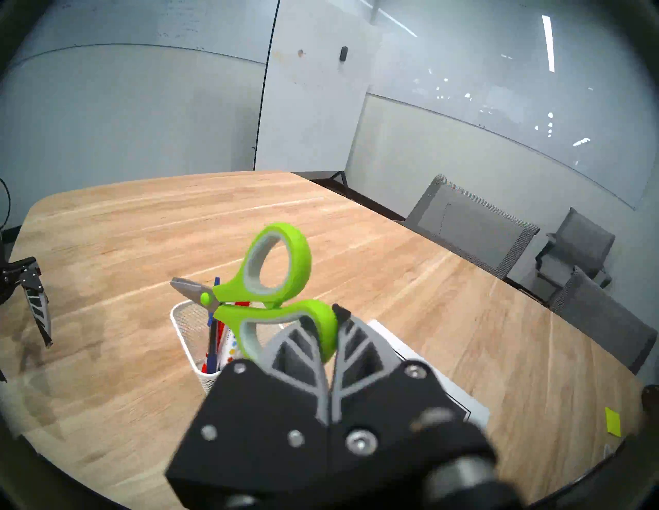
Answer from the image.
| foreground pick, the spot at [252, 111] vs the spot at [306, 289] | spot at [306, 289] |
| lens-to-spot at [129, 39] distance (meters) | 1.14 |
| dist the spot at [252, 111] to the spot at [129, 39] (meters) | 1.08 |
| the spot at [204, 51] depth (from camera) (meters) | 1.53 |
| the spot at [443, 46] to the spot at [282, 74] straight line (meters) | 1.50 |
